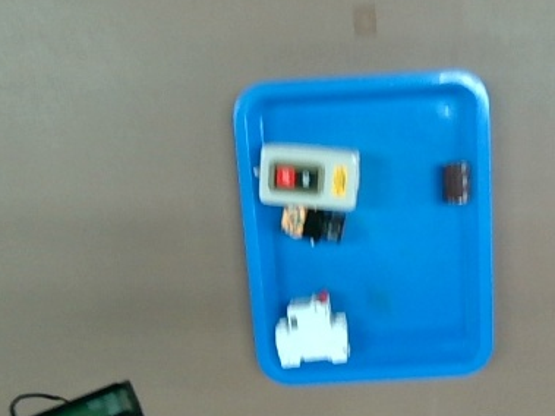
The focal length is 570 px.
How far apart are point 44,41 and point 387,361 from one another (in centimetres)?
50.9

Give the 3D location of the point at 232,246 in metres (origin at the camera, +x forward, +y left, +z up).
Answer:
(0.653, 0.049, -0.045)

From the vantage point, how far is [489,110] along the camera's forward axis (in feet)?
1.940

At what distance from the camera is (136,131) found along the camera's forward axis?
64.7cm

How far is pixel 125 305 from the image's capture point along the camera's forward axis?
682 mm

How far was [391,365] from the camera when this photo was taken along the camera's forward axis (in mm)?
623

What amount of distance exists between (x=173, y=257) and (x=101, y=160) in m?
0.132

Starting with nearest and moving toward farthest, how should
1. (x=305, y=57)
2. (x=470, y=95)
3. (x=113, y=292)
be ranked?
(x=470, y=95)
(x=305, y=57)
(x=113, y=292)

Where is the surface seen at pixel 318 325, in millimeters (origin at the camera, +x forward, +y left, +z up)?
(614, -46, -129)

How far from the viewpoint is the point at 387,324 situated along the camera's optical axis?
25.27 inches

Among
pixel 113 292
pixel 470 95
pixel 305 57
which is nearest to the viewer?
pixel 470 95

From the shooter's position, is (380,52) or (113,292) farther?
(113,292)

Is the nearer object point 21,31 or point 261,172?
point 261,172

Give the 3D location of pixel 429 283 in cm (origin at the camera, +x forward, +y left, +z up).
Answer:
(62.7, -17.3, -8.6)

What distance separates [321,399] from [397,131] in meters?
0.327

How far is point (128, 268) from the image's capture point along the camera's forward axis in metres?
0.674

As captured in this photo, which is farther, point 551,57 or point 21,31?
point 21,31

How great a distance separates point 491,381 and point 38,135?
1.922 ft

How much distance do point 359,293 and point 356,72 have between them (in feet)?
0.803

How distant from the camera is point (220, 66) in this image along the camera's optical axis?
0.624m

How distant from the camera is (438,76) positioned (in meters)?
0.571

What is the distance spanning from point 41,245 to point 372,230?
0.378 meters

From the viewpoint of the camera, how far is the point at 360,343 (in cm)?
64.8
